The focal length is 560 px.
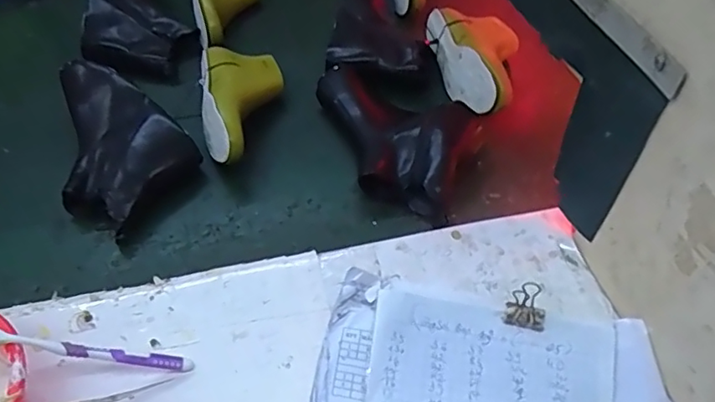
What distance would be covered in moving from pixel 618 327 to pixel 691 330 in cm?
6.1

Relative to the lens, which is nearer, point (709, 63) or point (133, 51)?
point (709, 63)

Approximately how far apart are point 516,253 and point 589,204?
0.085 meters

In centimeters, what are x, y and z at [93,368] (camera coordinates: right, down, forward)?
(-24.3, 15.4, 49.6)

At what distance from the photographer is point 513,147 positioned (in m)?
0.767

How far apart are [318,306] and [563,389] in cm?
22.5

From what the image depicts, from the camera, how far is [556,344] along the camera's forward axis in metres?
0.489

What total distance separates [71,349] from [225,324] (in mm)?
135

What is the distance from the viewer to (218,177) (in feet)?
2.306

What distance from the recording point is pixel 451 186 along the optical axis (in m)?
0.668

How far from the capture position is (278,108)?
78.7cm

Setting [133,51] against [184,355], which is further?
[133,51]

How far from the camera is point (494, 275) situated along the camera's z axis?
0.571m

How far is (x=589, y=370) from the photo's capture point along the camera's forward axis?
48.4cm

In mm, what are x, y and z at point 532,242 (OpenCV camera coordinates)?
(181, 44, 596)

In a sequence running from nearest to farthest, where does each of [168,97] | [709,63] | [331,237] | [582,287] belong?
1. [709,63]
2. [582,287]
3. [331,237]
4. [168,97]

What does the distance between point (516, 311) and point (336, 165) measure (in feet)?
1.014

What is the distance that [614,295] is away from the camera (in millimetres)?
534

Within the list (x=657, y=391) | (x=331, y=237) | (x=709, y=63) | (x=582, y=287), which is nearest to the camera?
(x=709, y=63)

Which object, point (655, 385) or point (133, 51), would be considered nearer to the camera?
point (655, 385)

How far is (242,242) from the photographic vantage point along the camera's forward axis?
638mm

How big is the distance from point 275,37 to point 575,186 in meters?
0.602

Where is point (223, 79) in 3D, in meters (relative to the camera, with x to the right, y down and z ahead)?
(-0.182, -0.163, 0.758)
